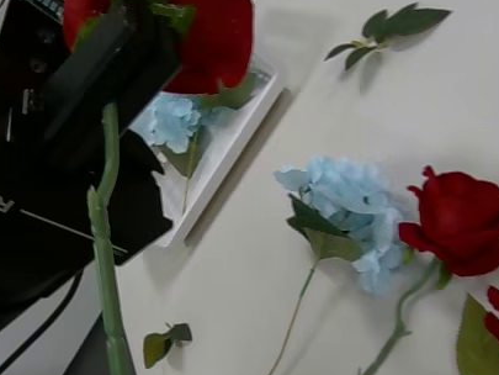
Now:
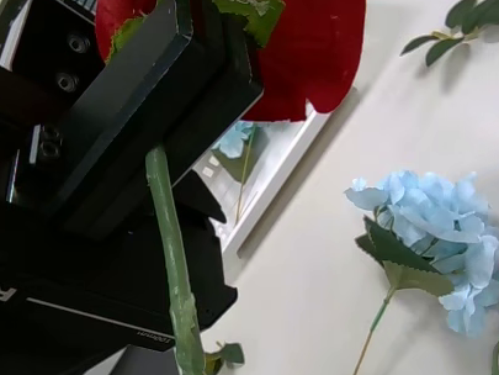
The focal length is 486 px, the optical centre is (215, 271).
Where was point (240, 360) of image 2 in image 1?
[188, 338]
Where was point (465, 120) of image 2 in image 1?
[377, 116]
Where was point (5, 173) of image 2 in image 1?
[2, 124]
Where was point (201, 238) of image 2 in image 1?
[145, 186]
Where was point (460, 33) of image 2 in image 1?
[373, 42]
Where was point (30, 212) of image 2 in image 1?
[23, 149]
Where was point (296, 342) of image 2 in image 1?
[238, 316]
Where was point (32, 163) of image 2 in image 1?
[24, 113]
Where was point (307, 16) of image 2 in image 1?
[214, 18]
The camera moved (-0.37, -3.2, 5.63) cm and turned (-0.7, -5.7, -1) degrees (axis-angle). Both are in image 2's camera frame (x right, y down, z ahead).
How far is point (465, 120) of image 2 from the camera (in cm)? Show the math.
Match in image 1: (377, 116)
Lens distortion: small
Without the rotation = (377, 116) rotated by (0.7, 5.7, 1) degrees = (436, 106)
Disparity in x = 436 - 465 = -29 px
Pixels from centre = 436 - 215 = 221 px
Depth = (focal length · move right - pixels from centre · move ahead) / disparity = (486 · (-0.37) - 221 · 5.63) / (-29) = (-179.82 - 1244.23) / (-29) = -1424.05 / (-29) = 49.1 cm
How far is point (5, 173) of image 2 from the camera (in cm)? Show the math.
Match in image 1: (2, 124)
Lens distortion: small
Without the rotation = (2, 124) rotated by (0.7, 5.7, 1) degrees = (59, 120)
Disparity in x = 59 - 5 = 54 px
Pixels from centre = 59 - 215 = -156 px
Depth = (focal length · move right - pixels from centre · move ahead) / disparity = (486 · (-0.37) - (-156) · 5.63) / 54 = (-179.82 - (-878.28)) / 54 = 698.46 / 54 = 12.9 cm
